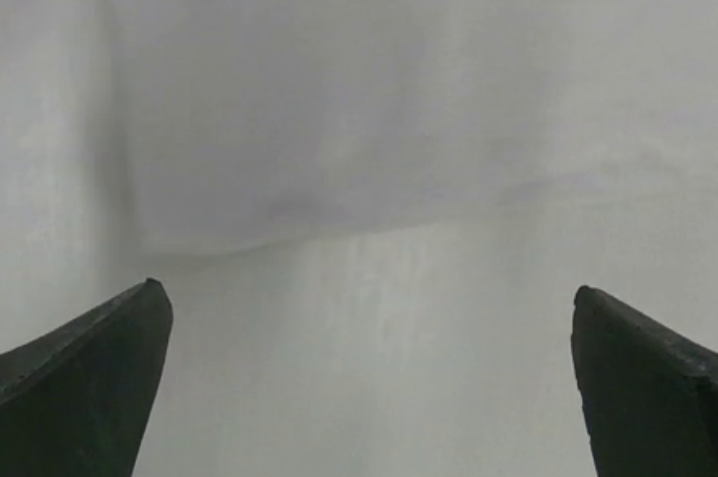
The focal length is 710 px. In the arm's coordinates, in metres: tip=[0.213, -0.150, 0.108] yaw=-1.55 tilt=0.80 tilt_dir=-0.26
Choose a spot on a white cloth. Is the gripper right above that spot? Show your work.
White cloth: at (463, 17)
Where the gripper would land: (289, 234)
Error right in the image ≈ 0.059 m
Error up in the image ≈ 0.075 m
Image right, in the arm's axes = (cos(yaw), sin(yaw)) = (cos(-1.55), sin(-1.55)) = (0.021, -1.000)
Image up, in the arm's axes = (-sin(yaw), cos(yaw)) = (1.000, 0.021)
Move = error right × image right + error up × image up = 0.059 × (0.021, -1.000) + 0.075 × (1.000, 0.021) = (0.076, -0.057) m
Goal = tip + move = (0.213, -0.150) + (0.076, -0.057) = (0.289, -0.207) m
Distance to move = √(0.076² + (-0.057)²) = 0.095 m
Lined up (within 0.02 m)? 0.095 ≥ 0.02, so no
